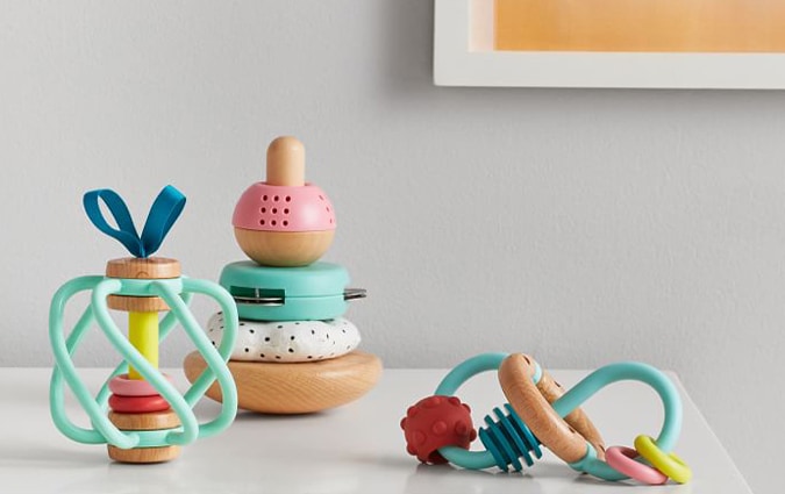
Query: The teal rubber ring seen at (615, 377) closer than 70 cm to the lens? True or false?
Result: false
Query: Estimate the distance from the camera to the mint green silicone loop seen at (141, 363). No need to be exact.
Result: The camera is 98 cm from the mint green silicone loop seen at (141, 363).
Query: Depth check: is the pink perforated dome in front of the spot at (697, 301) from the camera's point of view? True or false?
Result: true
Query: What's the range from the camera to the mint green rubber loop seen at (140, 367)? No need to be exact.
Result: I'd estimate 98 cm.
